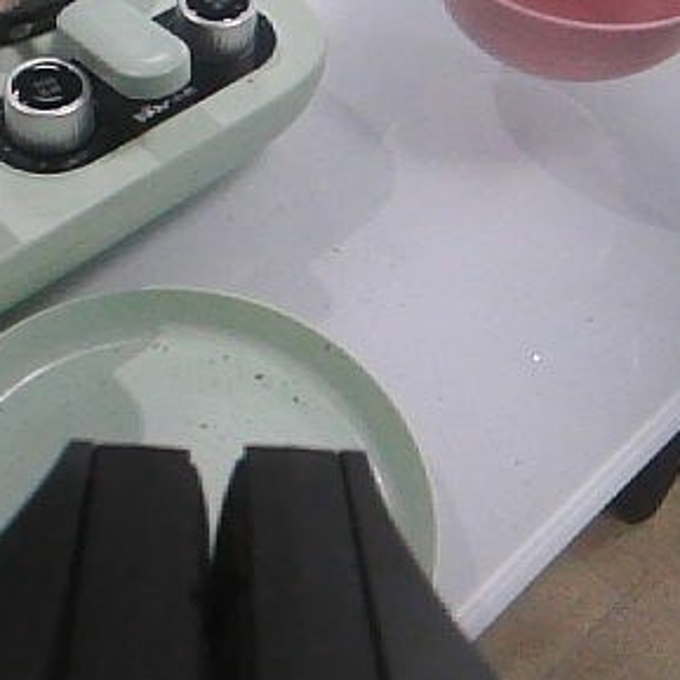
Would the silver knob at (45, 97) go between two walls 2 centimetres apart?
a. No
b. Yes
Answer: a
